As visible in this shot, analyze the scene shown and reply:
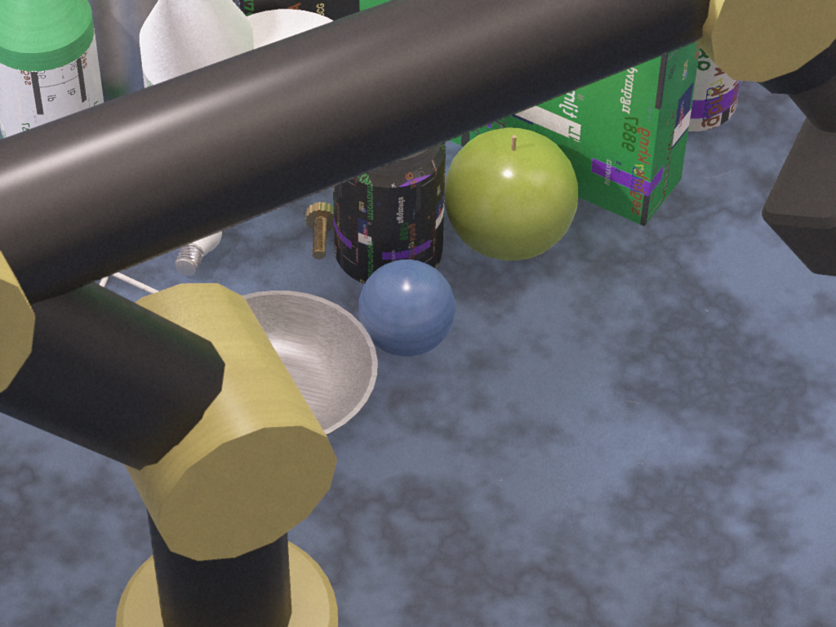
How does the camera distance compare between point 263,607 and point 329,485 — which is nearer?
point 329,485

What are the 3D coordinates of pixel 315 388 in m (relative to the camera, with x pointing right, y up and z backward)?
(-0.057, -0.042, -1.221)

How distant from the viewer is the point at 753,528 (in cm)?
116.5

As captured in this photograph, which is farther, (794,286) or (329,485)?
(794,286)

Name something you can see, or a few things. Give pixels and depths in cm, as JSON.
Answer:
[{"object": "bolt", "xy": [321, 225], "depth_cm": 129.3}]

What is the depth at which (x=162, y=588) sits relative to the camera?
3.406 ft

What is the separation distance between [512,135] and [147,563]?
33.8 centimetres

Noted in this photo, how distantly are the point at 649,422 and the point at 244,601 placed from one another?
0.956ft

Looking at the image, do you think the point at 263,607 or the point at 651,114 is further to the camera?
the point at 651,114

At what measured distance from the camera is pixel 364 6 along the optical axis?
1.32 metres

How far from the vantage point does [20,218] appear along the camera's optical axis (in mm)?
812

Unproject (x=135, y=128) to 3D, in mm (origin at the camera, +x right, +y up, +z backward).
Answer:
(-109, 71, -842)

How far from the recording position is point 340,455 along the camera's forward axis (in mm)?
1195

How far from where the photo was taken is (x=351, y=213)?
1234 mm

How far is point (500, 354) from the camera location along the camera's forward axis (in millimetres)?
1245

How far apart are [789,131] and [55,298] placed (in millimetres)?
650

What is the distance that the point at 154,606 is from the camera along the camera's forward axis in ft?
3.56

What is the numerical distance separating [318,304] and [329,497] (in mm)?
121
